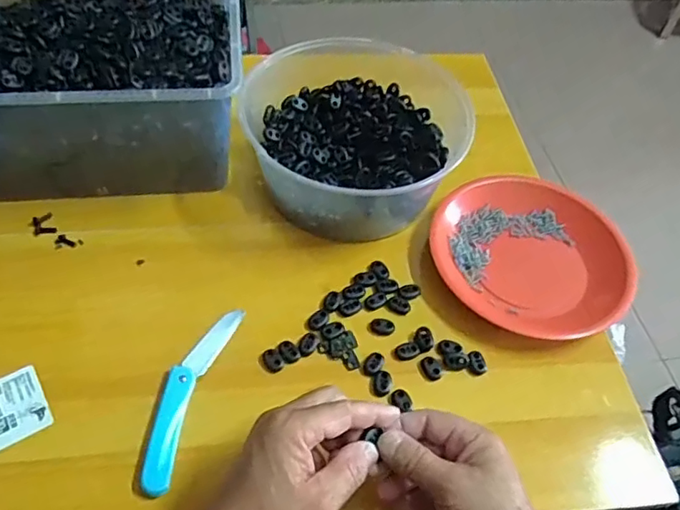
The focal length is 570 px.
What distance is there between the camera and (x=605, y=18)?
5.788 feet

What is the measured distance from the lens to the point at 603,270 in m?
0.569

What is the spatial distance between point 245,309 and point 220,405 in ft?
0.309

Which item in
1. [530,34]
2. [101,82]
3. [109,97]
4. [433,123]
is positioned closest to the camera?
[109,97]

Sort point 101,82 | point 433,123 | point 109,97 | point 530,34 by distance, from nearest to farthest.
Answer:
point 109,97 < point 101,82 < point 433,123 < point 530,34

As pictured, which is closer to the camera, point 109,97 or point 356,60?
point 109,97

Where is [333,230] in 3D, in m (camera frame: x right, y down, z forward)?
(-0.007, -0.025, 0.580)

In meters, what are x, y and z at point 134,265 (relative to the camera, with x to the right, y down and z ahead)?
(-0.197, 0.010, 0.549)

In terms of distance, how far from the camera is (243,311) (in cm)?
52.5

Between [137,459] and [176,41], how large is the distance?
0.396 metres

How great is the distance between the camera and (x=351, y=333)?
1.697 ft

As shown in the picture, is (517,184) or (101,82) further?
(517,184)

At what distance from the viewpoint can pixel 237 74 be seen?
0.509 metres

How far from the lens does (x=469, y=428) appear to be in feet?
1.318

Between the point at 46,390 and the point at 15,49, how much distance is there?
34.5cm

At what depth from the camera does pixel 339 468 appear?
366mm

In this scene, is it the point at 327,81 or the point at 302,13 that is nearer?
the point at 327,81

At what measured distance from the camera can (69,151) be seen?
1.793 feet

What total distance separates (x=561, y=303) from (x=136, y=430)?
1.305 ft

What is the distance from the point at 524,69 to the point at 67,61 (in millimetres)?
1475

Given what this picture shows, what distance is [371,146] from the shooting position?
628mm

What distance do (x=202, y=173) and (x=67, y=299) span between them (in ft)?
0.571

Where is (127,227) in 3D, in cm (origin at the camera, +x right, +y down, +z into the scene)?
(-21.5, -2.8, 58.2)
